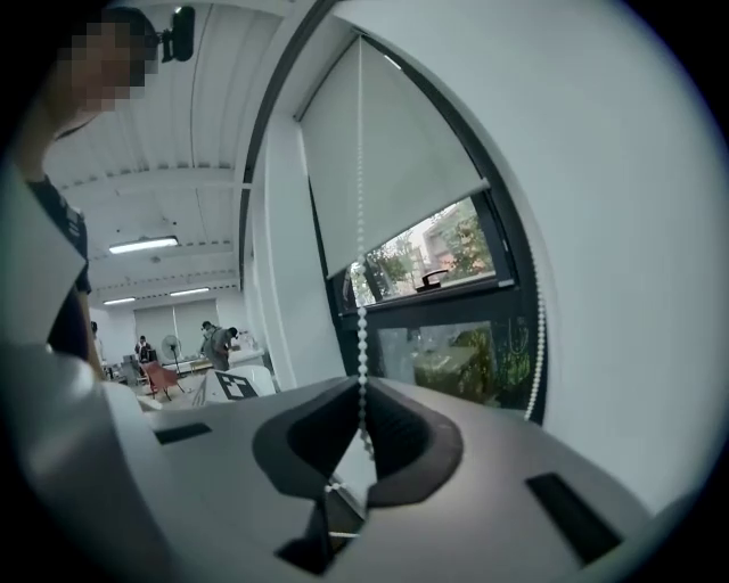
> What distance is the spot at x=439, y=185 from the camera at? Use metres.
Depth: 0.373 metres.
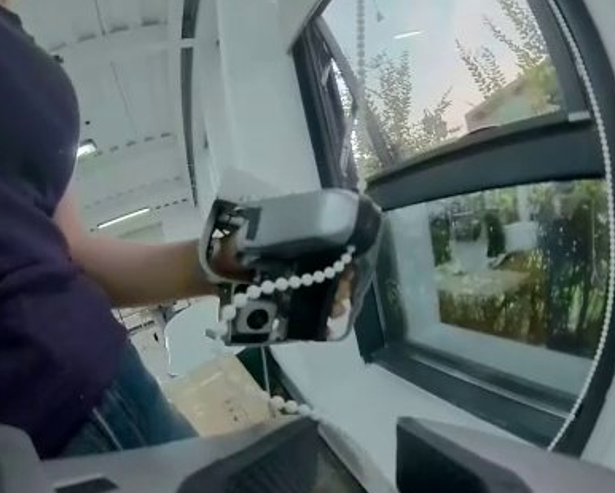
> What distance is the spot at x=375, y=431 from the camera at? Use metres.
Depth: 0.535 metres.
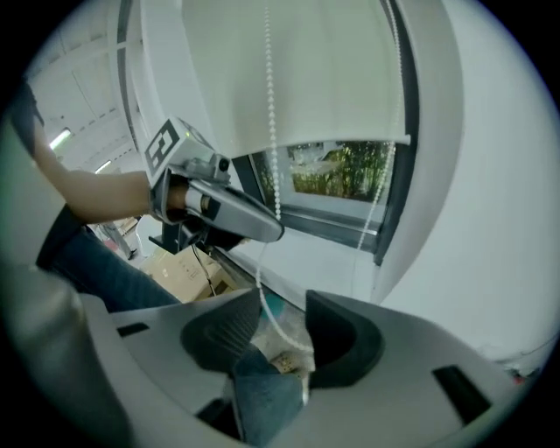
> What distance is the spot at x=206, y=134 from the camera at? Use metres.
Depth: 0.516 metres.
